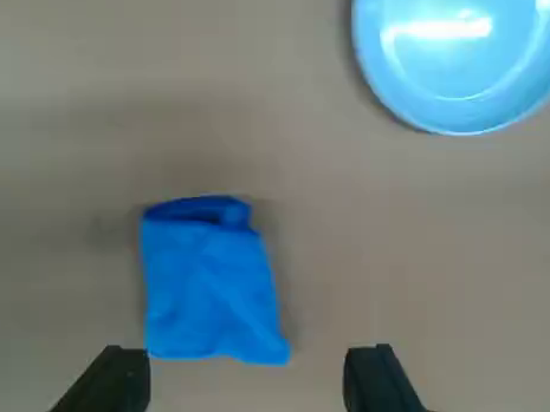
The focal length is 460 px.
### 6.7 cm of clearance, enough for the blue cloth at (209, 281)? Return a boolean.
false

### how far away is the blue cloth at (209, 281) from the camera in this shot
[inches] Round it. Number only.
16

